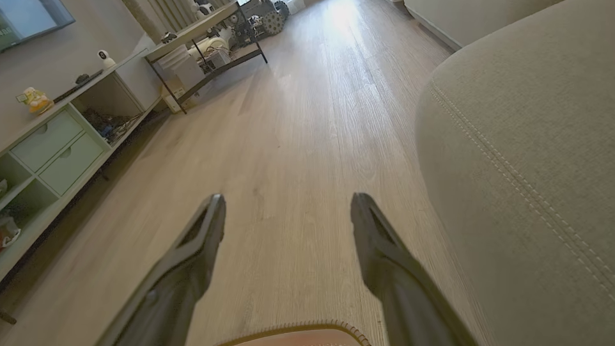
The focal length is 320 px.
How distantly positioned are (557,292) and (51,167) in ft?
6.060

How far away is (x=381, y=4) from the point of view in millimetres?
2113

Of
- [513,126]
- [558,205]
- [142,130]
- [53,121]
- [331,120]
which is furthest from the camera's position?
[142,130]

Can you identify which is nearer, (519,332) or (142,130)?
(519,332)

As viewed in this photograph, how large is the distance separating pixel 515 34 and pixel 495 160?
219 mm

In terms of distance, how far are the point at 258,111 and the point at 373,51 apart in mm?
647

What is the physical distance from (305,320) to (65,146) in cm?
156.6

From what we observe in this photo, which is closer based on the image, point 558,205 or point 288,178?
point 558,205

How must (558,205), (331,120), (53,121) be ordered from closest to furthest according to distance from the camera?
(558,205)
(331,120)
(53,121)

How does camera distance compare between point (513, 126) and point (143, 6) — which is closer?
point (513, 126)

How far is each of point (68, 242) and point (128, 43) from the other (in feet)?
6.605

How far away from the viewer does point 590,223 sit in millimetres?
221

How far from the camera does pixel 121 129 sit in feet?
6.440

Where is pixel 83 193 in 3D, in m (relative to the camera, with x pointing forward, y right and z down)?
(1.958, -1.452, 0.136)

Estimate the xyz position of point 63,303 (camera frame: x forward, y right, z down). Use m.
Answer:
(1.087, -0.868, 0.467)

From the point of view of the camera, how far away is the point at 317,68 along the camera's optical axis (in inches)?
67.65

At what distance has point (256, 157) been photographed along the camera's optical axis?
1254mm

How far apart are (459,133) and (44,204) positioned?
5.998ft

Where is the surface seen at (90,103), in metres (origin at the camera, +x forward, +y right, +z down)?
(2.108, -1.541, -0.488)

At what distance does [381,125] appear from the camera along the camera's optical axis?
3.420 ft

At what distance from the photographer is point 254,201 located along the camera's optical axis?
3.398ft

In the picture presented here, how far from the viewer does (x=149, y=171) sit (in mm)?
1699

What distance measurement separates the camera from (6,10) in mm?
1783
